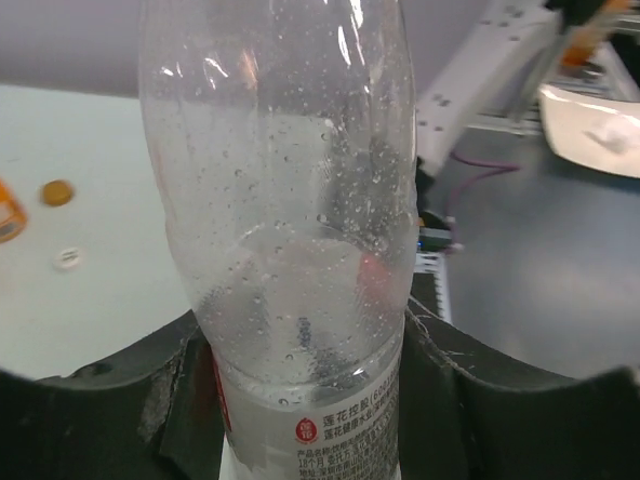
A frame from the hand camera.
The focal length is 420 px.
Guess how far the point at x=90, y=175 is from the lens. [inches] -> 23.9in
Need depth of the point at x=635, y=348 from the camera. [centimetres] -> 51.6cm
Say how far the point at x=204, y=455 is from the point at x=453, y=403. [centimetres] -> 6.1cm
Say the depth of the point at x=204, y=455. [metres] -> 0.099m
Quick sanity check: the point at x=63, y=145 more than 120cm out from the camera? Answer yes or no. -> no
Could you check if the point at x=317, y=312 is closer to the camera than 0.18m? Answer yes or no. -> yes
